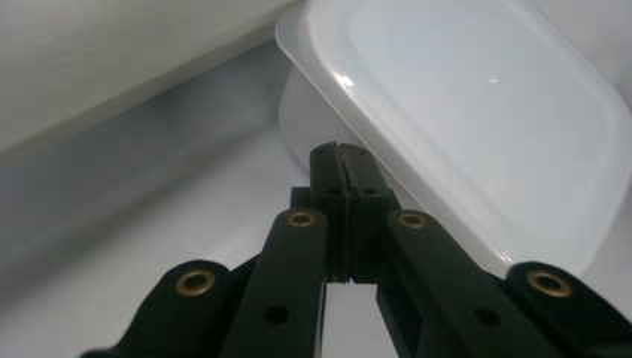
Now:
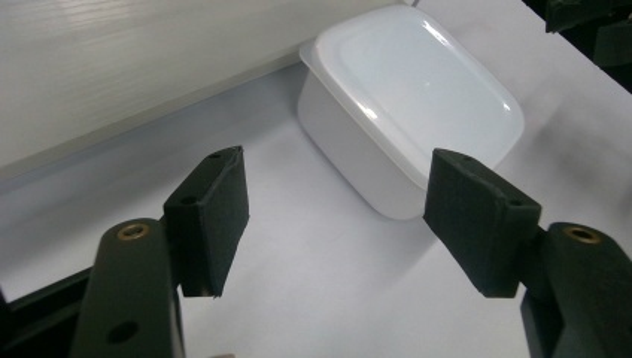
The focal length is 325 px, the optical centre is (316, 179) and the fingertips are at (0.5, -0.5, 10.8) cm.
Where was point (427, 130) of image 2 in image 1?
[494, 162]
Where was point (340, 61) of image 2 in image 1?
[348, 45]
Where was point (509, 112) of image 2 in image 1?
[617, 130]
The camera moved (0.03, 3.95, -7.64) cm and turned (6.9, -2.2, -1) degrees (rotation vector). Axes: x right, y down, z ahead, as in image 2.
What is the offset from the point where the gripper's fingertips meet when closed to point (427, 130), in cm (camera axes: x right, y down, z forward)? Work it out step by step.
In image 1: (494, 162)
Lens distortion: small
With the camera's turn undone = (494, 162) rotated by (-6.9, 2.2, 1) degrees = (511, 205)
Disparity in x = 511 − 427 = 84 px
Pixels from centre = 511 − 316 = 195 px
Depth = (focal length × move right − pixels from centre × move ahead) ÷ disparity = (325 × 0.03 − 195 × (-7.64)) ÷ 84 = (9.75 − (-1489.8)) ÷ 84 = 1499.55 ÷ 84 = 17.9 cm
Right of the camera = (x − centre x) × depth ÷ focal length = (427 − 316) × 17.9 ÷ 325 = 6.1 cm
Down from the camera = (y − centre y) × depth ÷ focal length = (130 − 179) × 17.9 ÷ 325 = -2.7 cm
From the fingertips = (right, down, depth) − fingertips = (6.1, -2.7, 17.9) − (0.5, -0.5, 10.8) = (5.6, -2.2, 7.1) cm
Between the fingers? no
